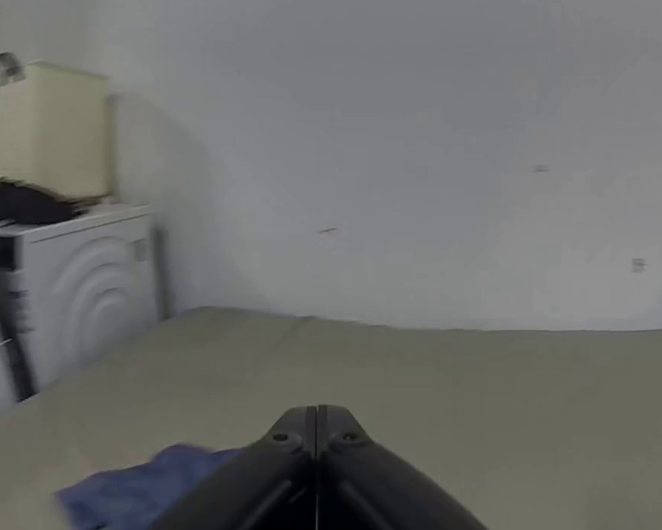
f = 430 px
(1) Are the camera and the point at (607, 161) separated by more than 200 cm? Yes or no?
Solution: No
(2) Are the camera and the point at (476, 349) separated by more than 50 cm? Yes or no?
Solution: Yes
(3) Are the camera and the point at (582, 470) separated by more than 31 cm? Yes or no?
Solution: Yes
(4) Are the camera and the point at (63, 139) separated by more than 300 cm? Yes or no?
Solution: No
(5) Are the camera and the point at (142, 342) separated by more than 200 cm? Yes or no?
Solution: No
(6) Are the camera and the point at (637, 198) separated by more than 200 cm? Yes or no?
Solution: No
